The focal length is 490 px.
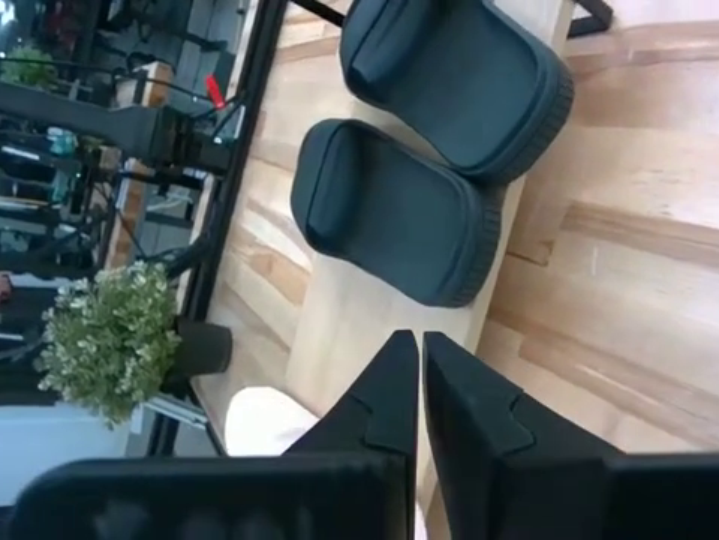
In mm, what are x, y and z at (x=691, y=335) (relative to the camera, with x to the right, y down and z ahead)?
(157, 31, 221)

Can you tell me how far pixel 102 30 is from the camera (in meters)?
4.04

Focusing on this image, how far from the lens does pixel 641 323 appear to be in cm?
24.0

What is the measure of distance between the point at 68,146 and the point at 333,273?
6.259 ft

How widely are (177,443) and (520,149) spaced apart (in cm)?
76.8

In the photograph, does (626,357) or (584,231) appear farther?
(584,231)

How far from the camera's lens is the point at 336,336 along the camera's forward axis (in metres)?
0.39

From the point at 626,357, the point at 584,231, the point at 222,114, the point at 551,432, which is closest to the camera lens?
the point at 551,432

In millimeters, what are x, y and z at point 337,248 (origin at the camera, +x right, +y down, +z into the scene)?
(-15, -15, 339)

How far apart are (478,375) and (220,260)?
0.73 meters

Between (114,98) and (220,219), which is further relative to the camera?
(114,98)

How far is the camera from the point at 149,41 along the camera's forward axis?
4158 mm

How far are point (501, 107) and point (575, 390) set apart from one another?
6.24 inches

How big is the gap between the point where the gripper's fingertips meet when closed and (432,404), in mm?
16

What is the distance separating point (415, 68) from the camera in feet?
0.99

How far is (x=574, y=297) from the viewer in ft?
0.90

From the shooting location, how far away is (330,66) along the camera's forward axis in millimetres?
570

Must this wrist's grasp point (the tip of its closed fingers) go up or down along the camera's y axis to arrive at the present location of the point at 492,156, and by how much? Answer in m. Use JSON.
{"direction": "up", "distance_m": 0.074}

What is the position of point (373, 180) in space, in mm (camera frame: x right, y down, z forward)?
(10, -61, 332)

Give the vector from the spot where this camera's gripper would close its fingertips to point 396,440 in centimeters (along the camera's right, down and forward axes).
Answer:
(-1.1, 0.3, -4.8)

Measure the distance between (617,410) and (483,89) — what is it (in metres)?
0.18

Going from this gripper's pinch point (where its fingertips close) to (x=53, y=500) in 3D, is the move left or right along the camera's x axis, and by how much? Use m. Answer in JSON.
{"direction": "left", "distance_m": 0.038}

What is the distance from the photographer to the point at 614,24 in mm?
276

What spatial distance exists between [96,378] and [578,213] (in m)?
0.53

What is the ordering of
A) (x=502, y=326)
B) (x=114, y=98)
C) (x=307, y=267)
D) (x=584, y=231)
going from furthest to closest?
(x=114, y=98) > (x=307, y=267) > (x=502, y=326) > (x=584, y=231)

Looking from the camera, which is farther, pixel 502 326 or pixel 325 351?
pixel 325 351

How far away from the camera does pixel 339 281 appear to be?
1.327 feet
